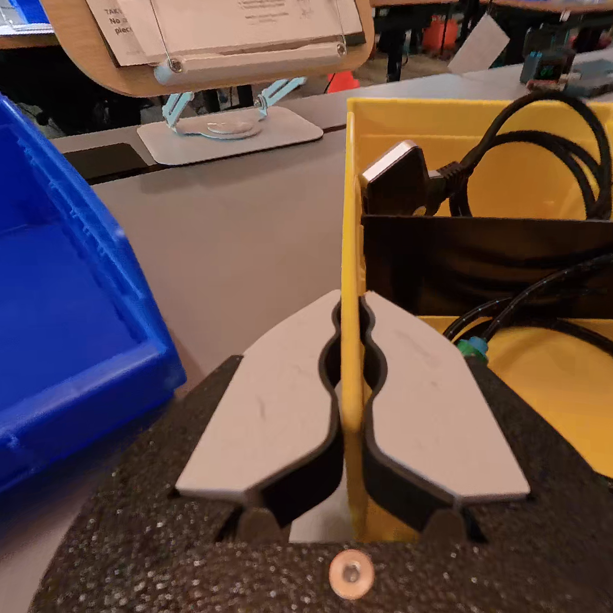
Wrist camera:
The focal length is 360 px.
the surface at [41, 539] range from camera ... 167 millimeters
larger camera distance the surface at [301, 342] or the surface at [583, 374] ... The surface at [583, 374]
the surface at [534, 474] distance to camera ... 59 millimeters
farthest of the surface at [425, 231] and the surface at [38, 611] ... The surface at [425, 231]
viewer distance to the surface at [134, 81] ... 367 millimeters
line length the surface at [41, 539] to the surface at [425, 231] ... 229 millimeters
